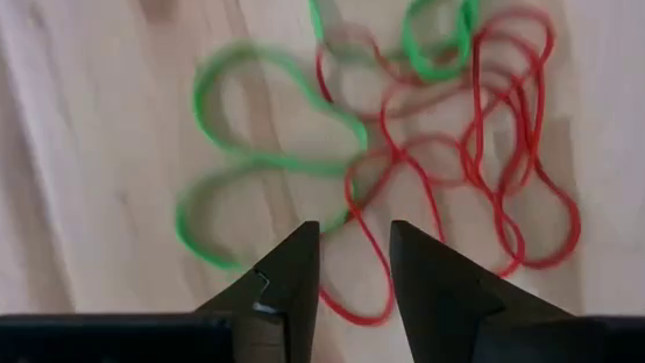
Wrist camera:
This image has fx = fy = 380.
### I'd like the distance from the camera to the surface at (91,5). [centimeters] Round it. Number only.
15

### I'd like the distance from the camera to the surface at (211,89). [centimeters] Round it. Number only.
15

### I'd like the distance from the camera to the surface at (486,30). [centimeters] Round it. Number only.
15

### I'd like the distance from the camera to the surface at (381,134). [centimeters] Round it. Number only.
15

